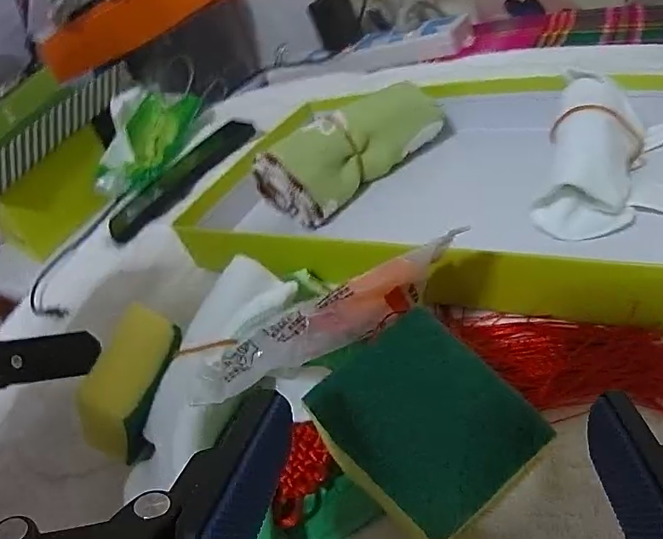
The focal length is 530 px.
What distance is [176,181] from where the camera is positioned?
17.54 inches

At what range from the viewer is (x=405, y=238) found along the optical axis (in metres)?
0.255

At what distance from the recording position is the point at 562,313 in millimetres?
175

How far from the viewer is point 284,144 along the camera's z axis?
29.0 centimetres

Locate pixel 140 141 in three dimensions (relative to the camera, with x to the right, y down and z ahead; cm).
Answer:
(-22.3, -14.2, 56.0)

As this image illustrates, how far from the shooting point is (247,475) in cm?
8.9

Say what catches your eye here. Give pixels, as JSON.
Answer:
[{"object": "white floor", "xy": [603, 249]}, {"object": "rubber band", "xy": [360, 169]}]

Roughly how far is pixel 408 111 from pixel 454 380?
0.202 metres

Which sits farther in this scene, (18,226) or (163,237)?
(18,226)

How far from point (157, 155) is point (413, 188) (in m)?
0.364

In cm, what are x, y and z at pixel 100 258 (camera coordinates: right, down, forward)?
(-20.7, -0.9, 43.4)

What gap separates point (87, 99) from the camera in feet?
1.767

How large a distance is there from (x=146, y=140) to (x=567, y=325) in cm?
52.0

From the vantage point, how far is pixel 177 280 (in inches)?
13.23

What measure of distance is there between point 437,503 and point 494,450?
0.020m

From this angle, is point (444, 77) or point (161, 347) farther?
point (444, 77)

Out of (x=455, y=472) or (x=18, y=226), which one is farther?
(x=18, y=226)

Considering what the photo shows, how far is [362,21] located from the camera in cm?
59.5
